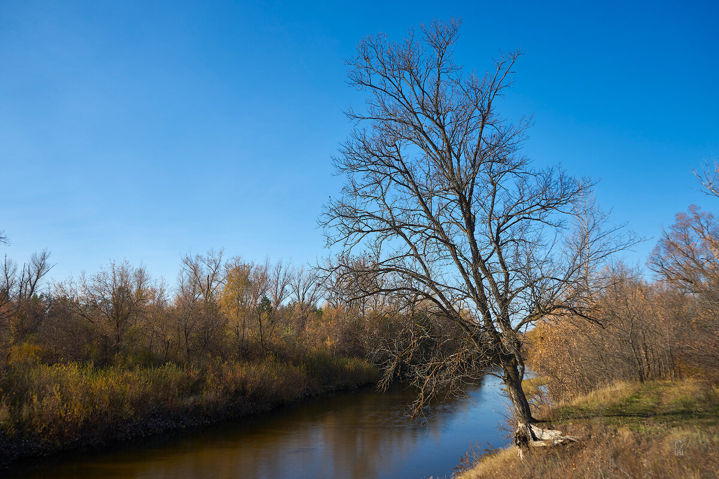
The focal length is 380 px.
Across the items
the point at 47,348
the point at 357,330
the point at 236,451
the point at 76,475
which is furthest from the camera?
the point at 357,330

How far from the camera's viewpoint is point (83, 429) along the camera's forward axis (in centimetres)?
1458

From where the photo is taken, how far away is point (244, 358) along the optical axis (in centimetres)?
2627

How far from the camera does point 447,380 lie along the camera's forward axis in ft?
29.5

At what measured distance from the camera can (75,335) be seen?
19.2 meters

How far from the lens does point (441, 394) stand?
94.3 feet

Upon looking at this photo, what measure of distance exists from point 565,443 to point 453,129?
836cm

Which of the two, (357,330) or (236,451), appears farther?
(357,330)

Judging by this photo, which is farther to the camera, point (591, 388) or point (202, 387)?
point (202, 387)

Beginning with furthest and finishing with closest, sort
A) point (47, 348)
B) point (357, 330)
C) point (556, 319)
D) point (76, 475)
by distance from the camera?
1. point (357, 330)
2. point (47, 348)
3. point (76, 475)
4. point (556, 319)

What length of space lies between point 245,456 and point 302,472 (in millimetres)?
2905

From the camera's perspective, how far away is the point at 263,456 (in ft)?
48.1

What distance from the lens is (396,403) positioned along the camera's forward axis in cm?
2555

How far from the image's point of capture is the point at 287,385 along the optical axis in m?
25.7

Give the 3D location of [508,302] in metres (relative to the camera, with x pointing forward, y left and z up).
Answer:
(8.88, -3.54, -1.48)

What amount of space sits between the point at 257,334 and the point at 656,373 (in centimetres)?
2384

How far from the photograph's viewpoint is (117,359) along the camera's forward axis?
19.6 m

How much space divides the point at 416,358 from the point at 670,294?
13.1 metres

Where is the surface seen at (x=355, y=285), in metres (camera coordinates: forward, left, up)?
(9.41, 0.11, -1.16)

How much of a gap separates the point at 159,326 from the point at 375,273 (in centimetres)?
1902

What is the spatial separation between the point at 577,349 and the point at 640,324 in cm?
267

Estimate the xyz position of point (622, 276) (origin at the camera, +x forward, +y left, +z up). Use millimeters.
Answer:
(16953, -11864, -1691)
